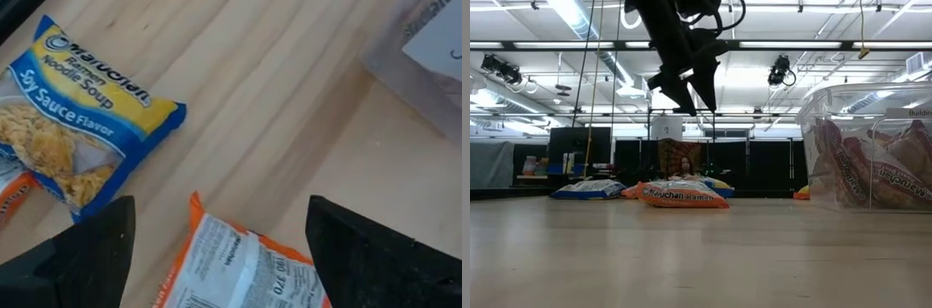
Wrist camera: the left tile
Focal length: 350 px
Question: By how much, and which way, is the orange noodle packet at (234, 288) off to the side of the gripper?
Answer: right by 1.5 centimetres

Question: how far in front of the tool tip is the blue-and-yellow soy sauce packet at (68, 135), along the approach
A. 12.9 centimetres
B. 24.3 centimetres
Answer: A

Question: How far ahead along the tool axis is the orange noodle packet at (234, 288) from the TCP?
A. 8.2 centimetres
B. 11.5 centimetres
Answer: A

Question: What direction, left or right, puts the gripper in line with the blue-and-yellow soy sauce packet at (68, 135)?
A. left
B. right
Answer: A

